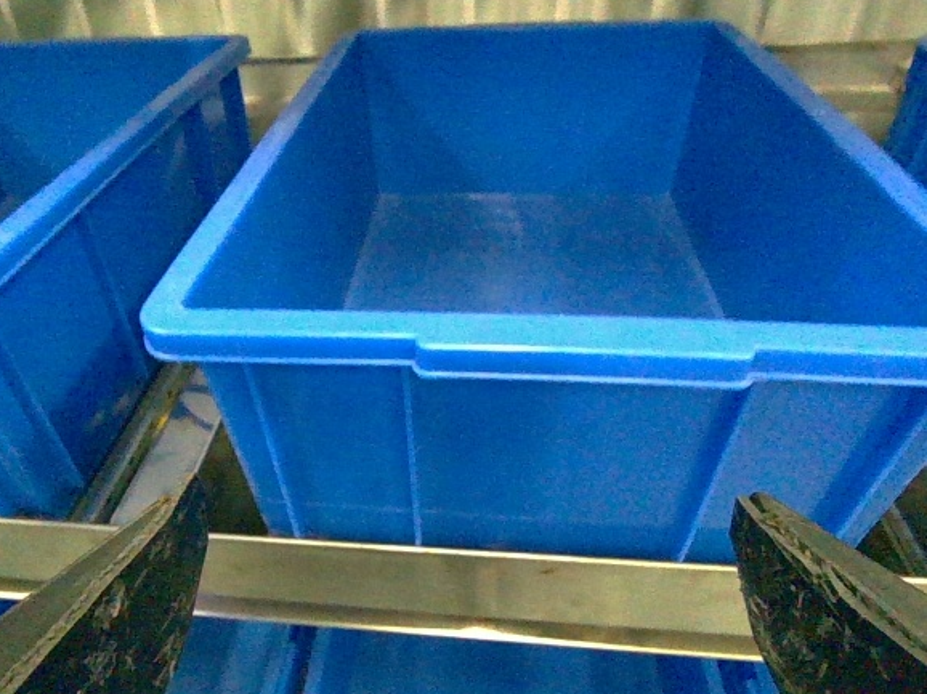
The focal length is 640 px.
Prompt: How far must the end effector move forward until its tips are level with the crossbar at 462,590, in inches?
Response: 6.1 in

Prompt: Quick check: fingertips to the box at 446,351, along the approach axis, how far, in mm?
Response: 129 mm

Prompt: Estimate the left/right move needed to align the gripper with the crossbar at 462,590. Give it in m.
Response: right: 0.018 m

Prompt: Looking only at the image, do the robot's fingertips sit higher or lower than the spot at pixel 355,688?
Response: higher

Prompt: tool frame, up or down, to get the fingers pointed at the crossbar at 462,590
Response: down

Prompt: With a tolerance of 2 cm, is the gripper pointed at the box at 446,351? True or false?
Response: false

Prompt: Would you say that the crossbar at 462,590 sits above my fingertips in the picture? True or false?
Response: false

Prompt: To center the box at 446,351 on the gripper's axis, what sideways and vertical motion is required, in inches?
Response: right: 0.2 in, down: 1.7 in

